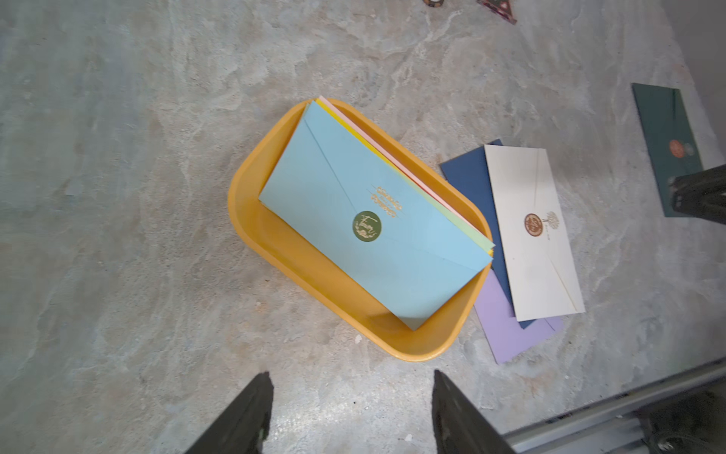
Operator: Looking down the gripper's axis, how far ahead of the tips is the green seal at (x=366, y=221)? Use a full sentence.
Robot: Projected onto the approach axis, the distance from the fingertips to the green seal at (x=366, y=221) comes to 17.1 centimeters.
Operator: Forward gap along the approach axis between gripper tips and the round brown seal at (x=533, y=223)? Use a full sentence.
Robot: Depth-wise, along the approach, the round brown seal at (x=533, y=223) lies in front of the fingers by 25.2 centimeters.
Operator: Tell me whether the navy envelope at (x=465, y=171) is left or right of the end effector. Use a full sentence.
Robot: The side of the gripper that the navy envelope at (x=465, y=171) is on is the right.
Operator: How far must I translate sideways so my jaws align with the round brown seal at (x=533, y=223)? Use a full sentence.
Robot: The lateral move that lines the hand up with the round brown seal at (x=533, y=223) is 24.4 centimeters to the right.
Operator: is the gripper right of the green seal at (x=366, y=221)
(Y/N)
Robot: N
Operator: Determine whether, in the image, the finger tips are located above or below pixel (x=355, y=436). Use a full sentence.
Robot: The finger tips appear above pixel (x=355, y=436) in the image.
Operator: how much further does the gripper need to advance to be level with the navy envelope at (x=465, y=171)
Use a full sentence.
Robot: Along the tool axis, the navy envelope at (x=465, y=171) sits beyond the tool tip by 27.5 centimeters.
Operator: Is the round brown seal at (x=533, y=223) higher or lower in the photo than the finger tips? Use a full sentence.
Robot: In the photo, the round brown seal at (x=533, y=223) appears higher than the finger tips.
